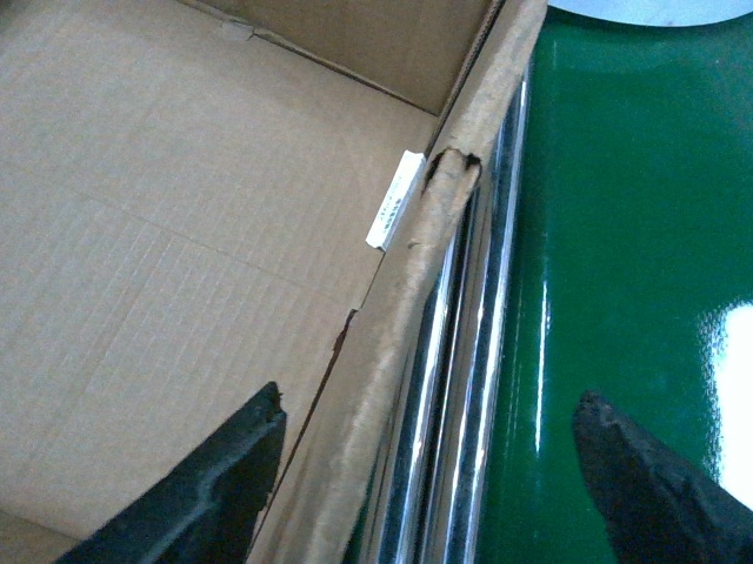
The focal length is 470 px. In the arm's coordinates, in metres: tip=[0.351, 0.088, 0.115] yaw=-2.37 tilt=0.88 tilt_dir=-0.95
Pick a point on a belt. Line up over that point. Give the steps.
Belt: pixel (625, 234)
Going straight down, the gripper lands at: (350, 431)
Error right in the picture ~ 0.192 m
Error up in the picture ~ 0.140 m
Picture right, in the arm's axes = (cos(yaw), sin(yaw)) = (cos(-2.37), sin(-2.37)) = (-0.717, -0.697)
Picture up, in the arm's axes = (-sin(yaw), cos(yaw)) = (0.697, -0.717)
Move = error right * picture right + error up * picture up = 0.192 * (-0.717, -0.697) + 0.140 * (0.697, -0.717) = (-0.040, -0.234) m
Target = tip + move = (0.351, 0.088) + (-0.040, -0.234) = (0.311, -0.146) m
Length of the move = sqrt((-0.040)**2 + (-0.234)**2) = 0.237 m
Lined up to begin with (within 0.02 m)? 0.237 >= 0.02, so no
